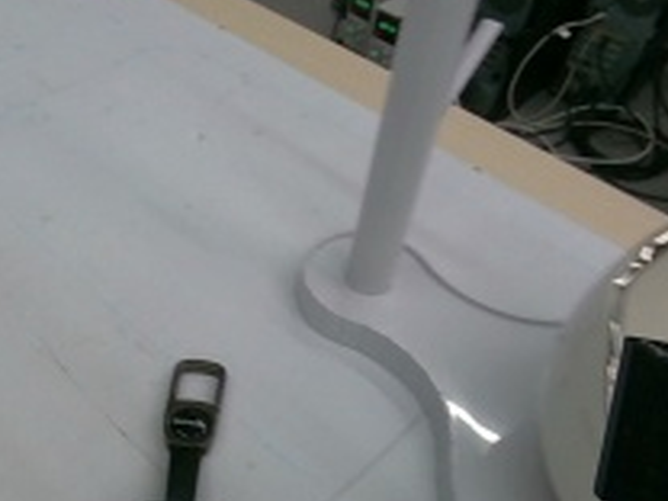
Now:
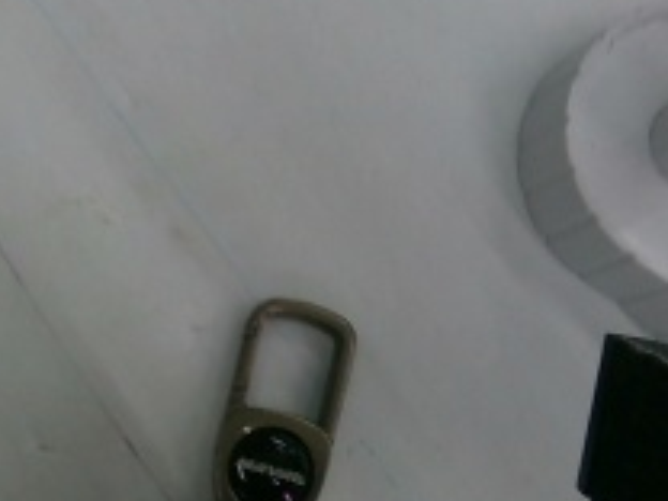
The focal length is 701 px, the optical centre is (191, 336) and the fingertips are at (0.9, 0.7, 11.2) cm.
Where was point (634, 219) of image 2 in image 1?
[349, 310]
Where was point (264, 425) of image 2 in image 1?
[185, 407]
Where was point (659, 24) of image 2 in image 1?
[342, 239]
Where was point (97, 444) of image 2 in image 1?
[106, 434]
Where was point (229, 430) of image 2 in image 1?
[169, 412]
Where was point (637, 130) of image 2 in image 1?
[340, 276]
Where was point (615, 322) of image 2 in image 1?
[357, 357]
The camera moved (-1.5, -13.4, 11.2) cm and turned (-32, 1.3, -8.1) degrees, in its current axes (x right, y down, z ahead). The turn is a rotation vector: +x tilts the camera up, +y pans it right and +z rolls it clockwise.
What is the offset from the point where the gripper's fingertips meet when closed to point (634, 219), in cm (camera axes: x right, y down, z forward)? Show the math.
In image 1: (349, 310)
Lens distortion: small
Without the rotation = (349, 310) rotated by (32, -1.3, 8.1) degrees = (395, -107)
Disparity in y = -107 - 219 = -326 px
Pixels from centre = -107 - 336 = -443 px
Depth = (focal length * move down - pixels from centre * move ahead) / disparity = (701 * (-13.4) - (-443) * 11.2) / (-326) = (-9393.4 - (-4961.6)) / (-326) = -4431.8 / (-326) = 13.6 cm
Right of the camera = (x - centre x) * depth / focal length = (634 - 191) * 13.6 / 701 = 8.6 cm
Down from the camera = (y - centre y) * depth / focal length = (219 - 336) * 13.6 / 701 = -2.3 cm
From the fingertips = (right, down, depth) - fingertips = (8.6, -2.3, 13.6) - (0.9, 0.7, 11.2) = (7.7, -3.0, 2.4) cm
Between the fingers? no
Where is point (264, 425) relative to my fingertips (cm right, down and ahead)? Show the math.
In image 1: (185, 407)
Lens distortion: small
Without the rotation = (185, 407) rotated by (32, -1.3, 8.1) degrees = (187, -11)
Disparity in y = -11 - 425 = -436 px
Pixels from centre = -11 - 336 = -347 px
Depth = (focal length * move down - pixels from centre * move ahead) / disparity = (701 * (-13.4) - (-347) * 11.2) / (-436) = (-9393.4 - (-3886.4)) / (-436) = -5507 / (-436) = 12.6 cm
Right of the camera = (x - centre x) * depth / focal length = (264 - 191) * 12.6 / 701 = 1.3 cm
Down from the camera = (y - centre y) * depth / focal length = (425 - 336) * 12.6 / 701 = 1.6 cm
From the fingertips = (right, down, depth) - fingertips = (1.3, 1.6, 12.6) - (0.9, 0.7, 11.2) = (0.4, 0.9, 1.4) cm
Between the fingers? maybe
